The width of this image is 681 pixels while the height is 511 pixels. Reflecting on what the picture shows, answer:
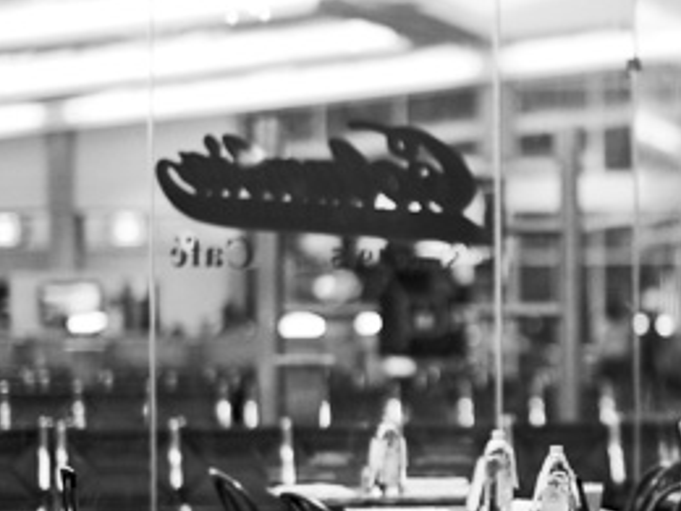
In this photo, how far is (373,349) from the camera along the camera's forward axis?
1107cm

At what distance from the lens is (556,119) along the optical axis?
35.4ft

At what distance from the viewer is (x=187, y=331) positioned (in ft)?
33.7

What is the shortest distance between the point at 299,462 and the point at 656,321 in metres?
1.87

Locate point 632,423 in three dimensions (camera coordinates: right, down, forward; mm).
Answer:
(1361, 782, 10814)

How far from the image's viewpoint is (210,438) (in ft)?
33.6

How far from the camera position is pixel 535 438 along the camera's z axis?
10.6 m

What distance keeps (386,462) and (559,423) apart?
1.55 m

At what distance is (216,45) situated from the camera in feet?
33.5

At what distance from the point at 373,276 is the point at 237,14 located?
133 centimetres

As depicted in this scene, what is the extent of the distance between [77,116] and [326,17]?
118 centimetres

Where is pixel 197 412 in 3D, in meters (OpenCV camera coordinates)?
(-0.63, 0.70, 10.38)

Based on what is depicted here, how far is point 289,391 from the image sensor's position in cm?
1075

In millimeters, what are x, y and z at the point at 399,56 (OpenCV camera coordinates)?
(265, -892, 10499)

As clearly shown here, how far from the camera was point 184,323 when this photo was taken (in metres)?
10.3

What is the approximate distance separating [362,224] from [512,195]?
73 centimetres

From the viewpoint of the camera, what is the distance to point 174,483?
10.1m

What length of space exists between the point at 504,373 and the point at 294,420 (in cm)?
98
